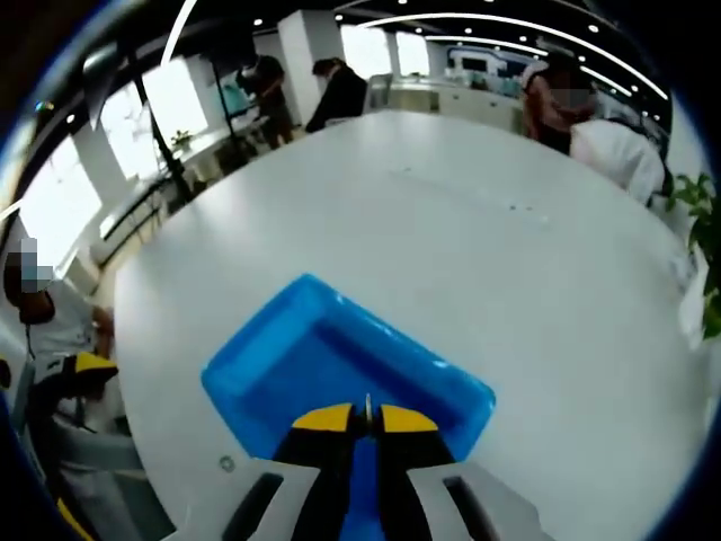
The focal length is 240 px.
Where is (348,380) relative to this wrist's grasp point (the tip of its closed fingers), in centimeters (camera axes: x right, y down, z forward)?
(-1.5, 1.1, 5.6)

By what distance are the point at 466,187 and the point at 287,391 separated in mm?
385

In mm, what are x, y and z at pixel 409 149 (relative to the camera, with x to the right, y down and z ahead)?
(108, -324, 475)

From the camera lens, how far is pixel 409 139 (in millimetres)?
525

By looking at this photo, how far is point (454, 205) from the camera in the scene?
1.029 feet

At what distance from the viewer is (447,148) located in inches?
18.43

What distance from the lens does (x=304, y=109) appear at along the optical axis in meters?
2.90

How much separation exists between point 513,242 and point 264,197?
0.43m

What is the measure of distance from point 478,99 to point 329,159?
7.250 ft

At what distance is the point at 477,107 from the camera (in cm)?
161.4

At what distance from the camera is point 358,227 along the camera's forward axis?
305 mm

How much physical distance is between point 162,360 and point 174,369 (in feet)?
0.11

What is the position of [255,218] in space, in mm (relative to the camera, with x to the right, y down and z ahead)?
(-183, -122, 364)

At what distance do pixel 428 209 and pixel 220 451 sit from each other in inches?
14.84

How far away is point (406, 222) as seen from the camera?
0.30 m

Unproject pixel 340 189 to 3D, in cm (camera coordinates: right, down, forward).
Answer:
(-3.7, -16.9, 37.8)

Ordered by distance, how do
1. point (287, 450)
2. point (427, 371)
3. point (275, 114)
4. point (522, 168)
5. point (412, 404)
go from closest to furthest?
point (287, 450)
point (427, 371)
point (412, 404)
point (522, 168)
point (275, 114)

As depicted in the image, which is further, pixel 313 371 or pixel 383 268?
pixel 383 268

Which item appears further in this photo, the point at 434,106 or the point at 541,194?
the point at 434,106

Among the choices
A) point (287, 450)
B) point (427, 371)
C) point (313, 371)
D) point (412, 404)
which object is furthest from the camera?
point (313, 371)

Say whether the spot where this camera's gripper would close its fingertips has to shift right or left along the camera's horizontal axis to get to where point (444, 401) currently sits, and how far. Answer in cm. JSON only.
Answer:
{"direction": "right", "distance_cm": 5.6}

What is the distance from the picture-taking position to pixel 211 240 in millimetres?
349

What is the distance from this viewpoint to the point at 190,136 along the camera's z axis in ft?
5.67

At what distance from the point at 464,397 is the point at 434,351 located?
66mm

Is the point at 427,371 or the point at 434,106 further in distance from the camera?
the point at 434,106

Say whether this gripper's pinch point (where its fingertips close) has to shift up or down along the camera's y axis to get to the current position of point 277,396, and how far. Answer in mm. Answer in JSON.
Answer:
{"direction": "down", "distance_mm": 28}

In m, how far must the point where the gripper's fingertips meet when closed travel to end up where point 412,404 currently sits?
0.06
